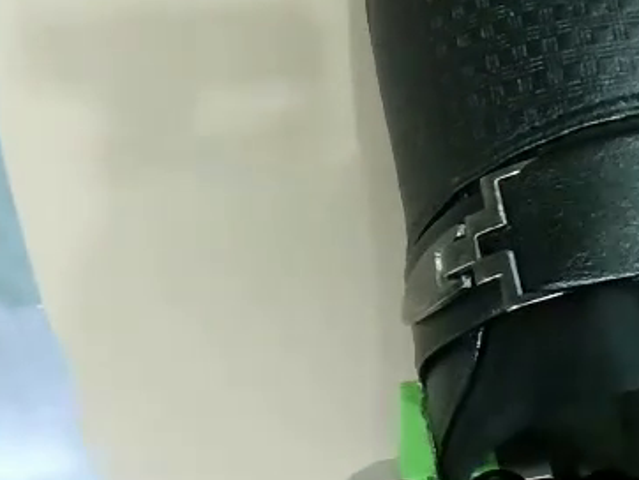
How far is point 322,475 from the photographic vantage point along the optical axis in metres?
0.208

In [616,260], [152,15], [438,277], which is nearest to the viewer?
[616,260]

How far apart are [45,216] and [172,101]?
0.161 ft

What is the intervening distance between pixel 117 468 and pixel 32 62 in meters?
0.132

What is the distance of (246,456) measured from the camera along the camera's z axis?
0.202 m

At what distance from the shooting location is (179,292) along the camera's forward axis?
18.2cm

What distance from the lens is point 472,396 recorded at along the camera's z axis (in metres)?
0.111

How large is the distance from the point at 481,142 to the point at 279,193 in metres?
0.074

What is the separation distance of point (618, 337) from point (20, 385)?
4.334ft

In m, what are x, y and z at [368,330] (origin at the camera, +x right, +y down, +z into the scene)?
(0.015, 0.027, 0.191)

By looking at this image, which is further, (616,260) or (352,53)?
(352,53)

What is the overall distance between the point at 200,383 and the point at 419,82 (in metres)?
0.117

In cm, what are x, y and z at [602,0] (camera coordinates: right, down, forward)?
(5.0, -4.3, 10.1)

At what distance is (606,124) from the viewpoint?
0.325 feet

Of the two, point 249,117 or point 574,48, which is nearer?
point 574,48

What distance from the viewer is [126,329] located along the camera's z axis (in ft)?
0.603

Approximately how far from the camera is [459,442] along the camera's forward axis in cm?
11.3

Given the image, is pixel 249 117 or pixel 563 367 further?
pixel 249 117

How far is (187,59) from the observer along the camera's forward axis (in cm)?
16.1

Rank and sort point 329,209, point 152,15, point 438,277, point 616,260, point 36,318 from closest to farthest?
1. point 616,260
2. point 438,277
3. point 152,15
4. point 329,209
5. point 36,318

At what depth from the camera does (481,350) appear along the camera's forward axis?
11.0 centimetres

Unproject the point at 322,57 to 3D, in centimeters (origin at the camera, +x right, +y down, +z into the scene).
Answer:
(0.1, -4.8, 16.4)

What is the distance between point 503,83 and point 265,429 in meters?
0.136
